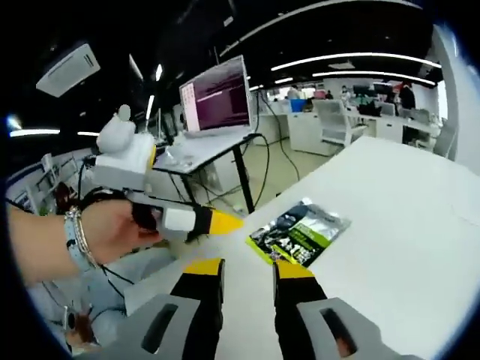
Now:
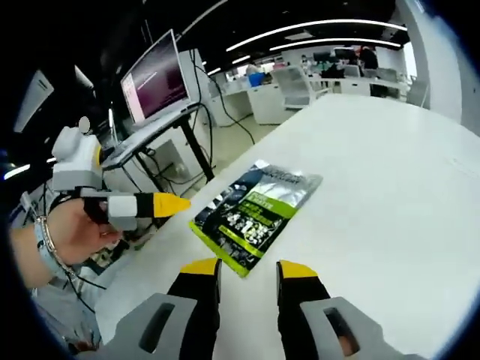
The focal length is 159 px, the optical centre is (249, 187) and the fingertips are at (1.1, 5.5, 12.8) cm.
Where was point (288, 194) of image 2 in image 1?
[325, 230]
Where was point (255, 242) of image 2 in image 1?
[300, 261]
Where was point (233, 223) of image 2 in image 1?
[284, 245]
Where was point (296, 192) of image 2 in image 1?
[331, 229]
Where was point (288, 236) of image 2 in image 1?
[322, 260]
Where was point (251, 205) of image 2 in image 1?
[298, 233]
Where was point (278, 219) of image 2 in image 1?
[317, 247]
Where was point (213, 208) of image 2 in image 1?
[267, 230]
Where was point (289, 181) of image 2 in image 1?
[327, 219]
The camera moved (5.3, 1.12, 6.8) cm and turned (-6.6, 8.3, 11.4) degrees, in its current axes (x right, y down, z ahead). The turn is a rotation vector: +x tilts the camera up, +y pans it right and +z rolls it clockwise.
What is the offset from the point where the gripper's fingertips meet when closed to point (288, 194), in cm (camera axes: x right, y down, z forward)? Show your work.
In image 1: (325, 230)
Lens distortion: too large to triangulate
Depth ≈ 19.5 cm
Right of the camera = (x - centre x) · depth / focal length = (288 - 249) · 19.5 / 159 = 4.8 cm
Down from the camera = (y - centre y) · depth / focal length = (194 - 187) · 19.5 / 159 = 0.9 cm
Offset = (right, down, depth) - fingertips = (4.8, 0.9, 19.5) - (1.1, 5.5, 12.8) = (3.7, -4.6, 6.7) cm
Between the fingers? no
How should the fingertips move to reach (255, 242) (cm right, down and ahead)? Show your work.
In image 1: (300, 261)
Lens distortion: too large to triangulate
Depth ≈ 15.5 cm
Right of the camera ≈ 0.6 cm
Down from the camera ≈ 5.6 cm
Offset = (right, down, depth) - fingertips = (0.6, 5.6, 15.5) - (1.1, 5.5, 12.8) = (-0.5, 0.1, 2.7) cm
Between the fingers? no
